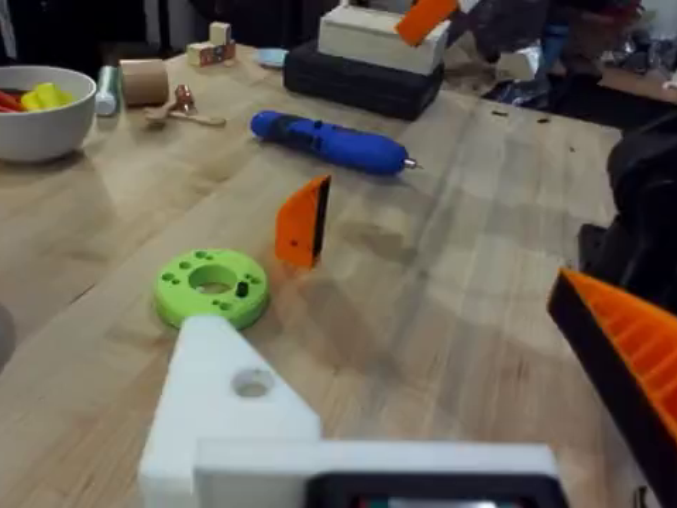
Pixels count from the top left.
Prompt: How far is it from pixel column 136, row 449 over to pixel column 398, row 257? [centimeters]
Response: approximately 28.9 cm

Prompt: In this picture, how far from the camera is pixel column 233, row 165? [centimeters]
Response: approximately 60.9 cm

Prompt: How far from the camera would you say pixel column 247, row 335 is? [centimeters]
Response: approximately 38.7 cm

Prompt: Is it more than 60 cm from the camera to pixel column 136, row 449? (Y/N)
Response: N

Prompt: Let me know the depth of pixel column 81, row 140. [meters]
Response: approximately 0.568 m

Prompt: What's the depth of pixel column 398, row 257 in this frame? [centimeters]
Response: approximately 49.8 cm

